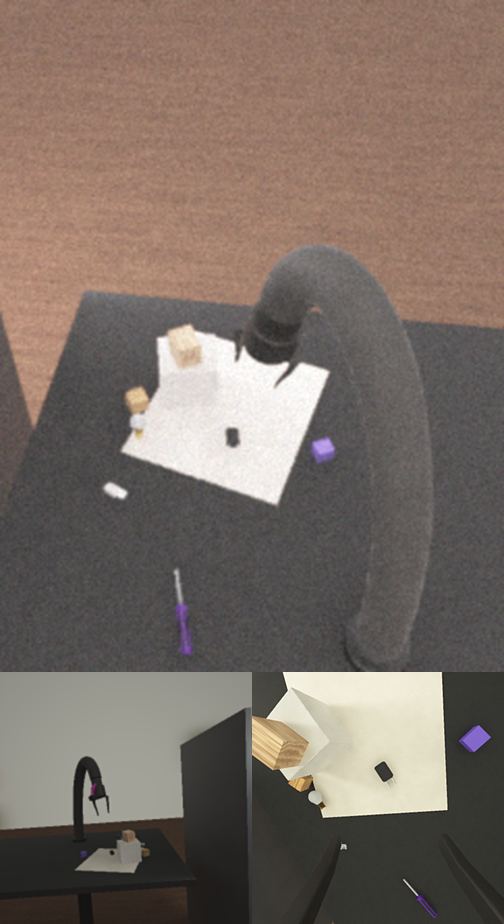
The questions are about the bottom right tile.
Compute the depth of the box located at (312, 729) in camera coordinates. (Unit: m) 0.203 m.
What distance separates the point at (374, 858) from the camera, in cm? 35.6 cm.
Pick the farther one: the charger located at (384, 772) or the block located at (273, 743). The charger.
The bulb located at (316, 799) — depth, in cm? 31.4 cm.
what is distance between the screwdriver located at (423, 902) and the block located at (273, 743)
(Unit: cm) 40.1 cm.
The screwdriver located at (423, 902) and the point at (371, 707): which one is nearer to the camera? The point at (371, 707).
